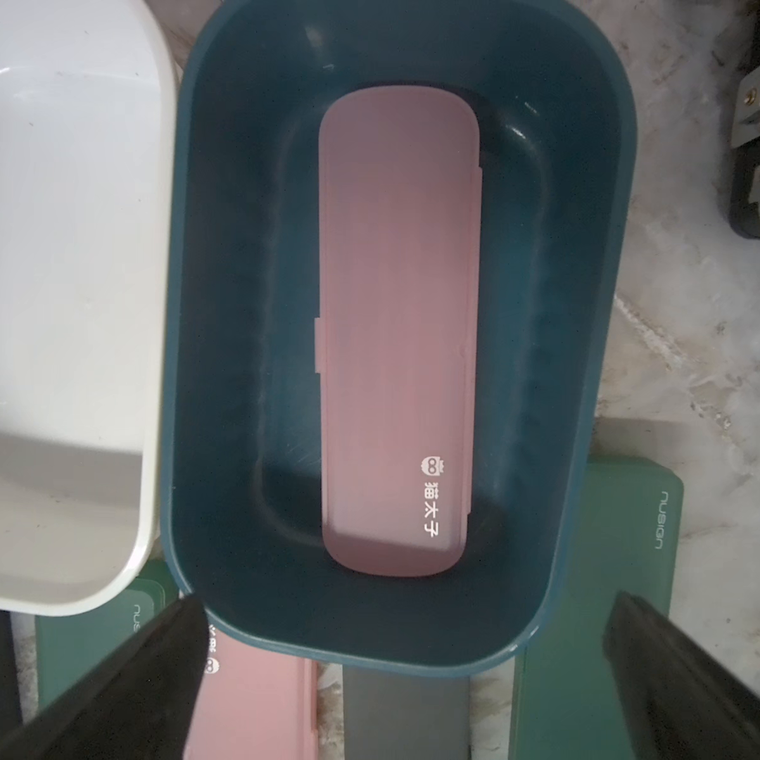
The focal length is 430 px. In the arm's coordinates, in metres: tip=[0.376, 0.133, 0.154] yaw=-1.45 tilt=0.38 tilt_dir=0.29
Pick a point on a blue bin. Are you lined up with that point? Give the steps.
Blue bin: at (232, 263)
Going straight down, the gripper lands at: (427, 469)
Gap right in the picture: about -0.088 m
Gap up in the picture: about 0.089 m
Picture right, in the arm's axes = (cos(yaw), sin(yaw)) = (cos(-1.45), sin(-1.45)) = (0.121, -0.993)
Picture up, in the arm's axes = (-sin(yaw), cos(yaw)) = (0.993, 0.121)
Move = gap right * picture right + gap up * picture up = -0.088 * (0.121, -0.993) + 0.089 * (0.993, 0.121) = (0.078, 0.098) m
Goal = tip + move = (0.376, 0.133) + (0.078, 0.098) = (0.454, 0.231) m
Distance to move = sqrt(0.078^2 + 0.098^2) = 0.125 m
Lined up (within 0.02 m)? 0.125 >= 0.02, so no
